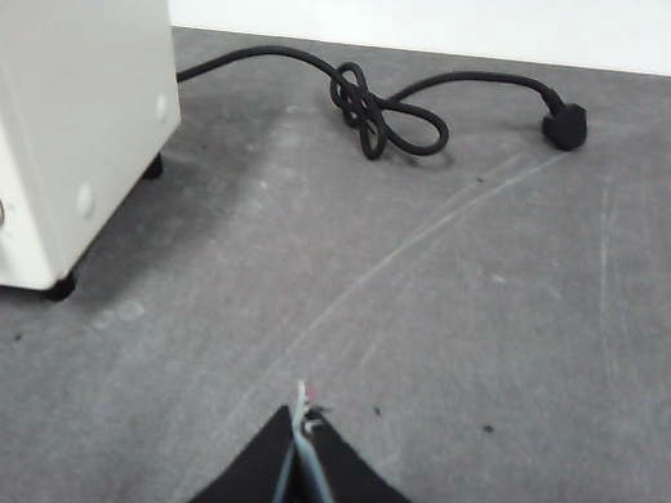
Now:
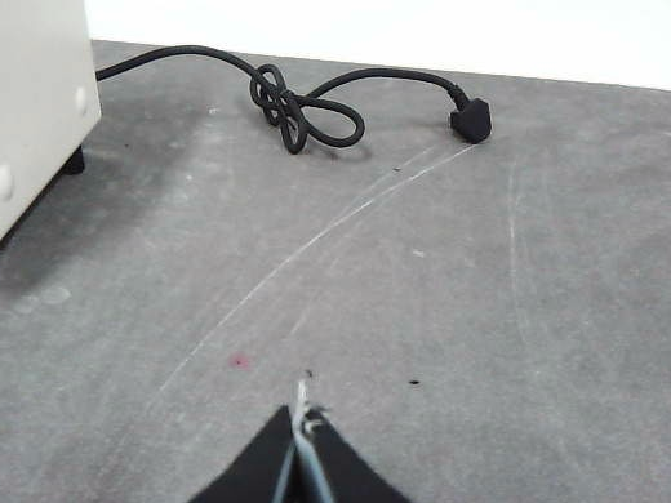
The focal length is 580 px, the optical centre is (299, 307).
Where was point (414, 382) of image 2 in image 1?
[488, 429]
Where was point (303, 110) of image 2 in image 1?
[384, 114]
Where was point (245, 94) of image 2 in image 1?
[325, 93]
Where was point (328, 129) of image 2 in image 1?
[409, 136]
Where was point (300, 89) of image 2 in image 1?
[381, 87]
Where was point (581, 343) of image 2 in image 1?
out of view
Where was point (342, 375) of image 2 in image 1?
[411, 416]
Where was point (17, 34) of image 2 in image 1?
[101, 51]
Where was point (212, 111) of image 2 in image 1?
[290, 109]
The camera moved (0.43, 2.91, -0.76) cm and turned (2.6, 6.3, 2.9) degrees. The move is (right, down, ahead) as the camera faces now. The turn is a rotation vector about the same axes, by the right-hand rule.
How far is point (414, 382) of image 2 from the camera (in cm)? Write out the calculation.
Match in image 1: (488, 429)
Lens distortion: small
Corrected for the turn = (488, 429) rotated by (-2.6, -6.3, -2.9) degrees = (428, 445)
Shift in y = 445 - 382 = 63 px
Pixels from centre = 445 - 307 = 138 px
Depth = (focal length * move down - pixels from centre * move ahead) / shift = (580 * 2.91 - 138 * (-0.76)) / 63 = (1687.8 - (-104.88)) / 63 = 1792.68 / 63 = 28.5 cm
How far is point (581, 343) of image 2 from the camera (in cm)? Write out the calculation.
Match in image 1: out of view, so can't triangulate
Estimated depth: about 31.9 cm
